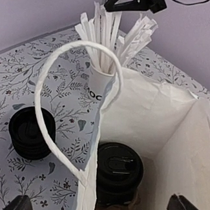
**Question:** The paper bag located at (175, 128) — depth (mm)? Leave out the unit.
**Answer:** 309

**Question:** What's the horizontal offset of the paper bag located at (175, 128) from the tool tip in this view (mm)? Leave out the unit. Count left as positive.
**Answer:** -111

